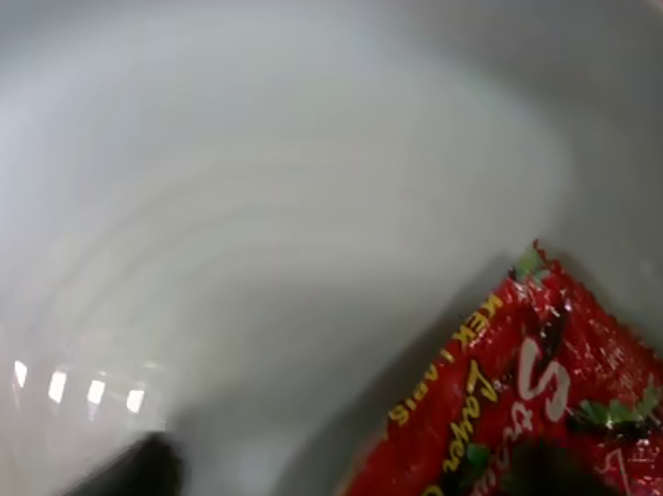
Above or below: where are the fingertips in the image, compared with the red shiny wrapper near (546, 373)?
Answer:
Below
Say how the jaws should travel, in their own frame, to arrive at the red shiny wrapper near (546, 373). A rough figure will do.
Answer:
Right: 35 millimetres, up: 14 millimetres, forward: 7 millimetres
